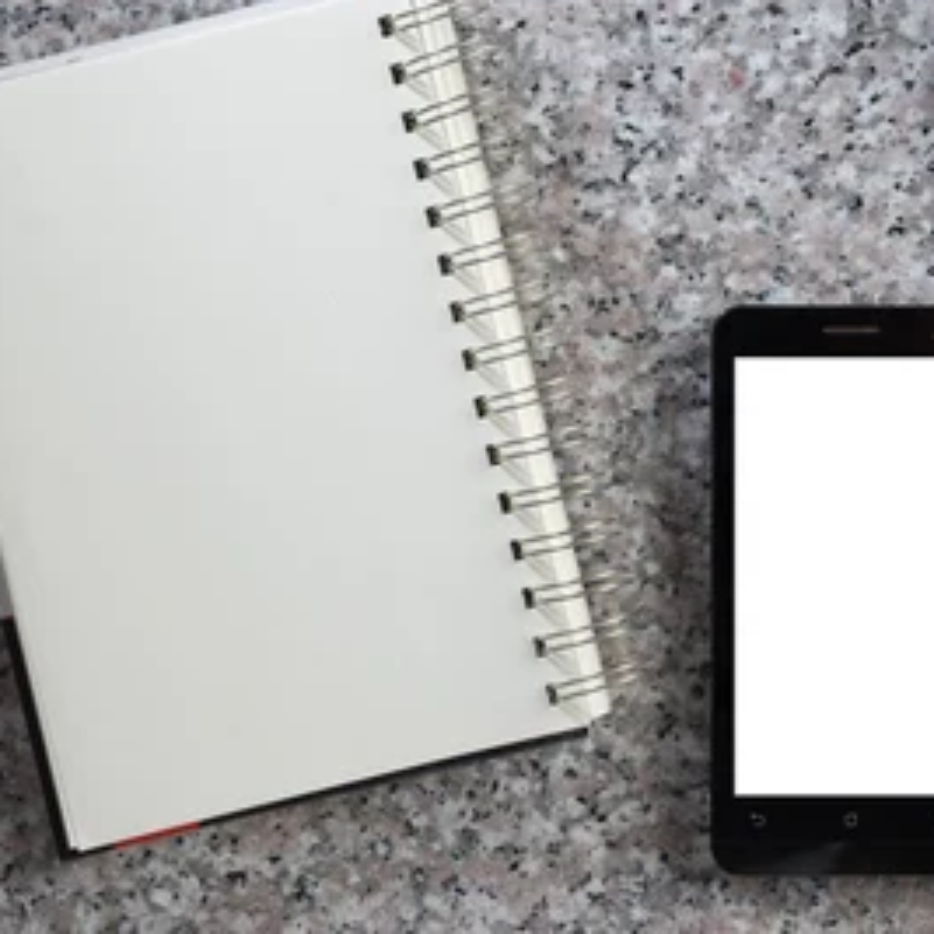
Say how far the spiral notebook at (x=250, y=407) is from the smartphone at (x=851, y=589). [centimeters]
Looks like 16.6cm.
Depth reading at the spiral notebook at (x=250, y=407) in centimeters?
It's roughly 81.9cm from the lens.
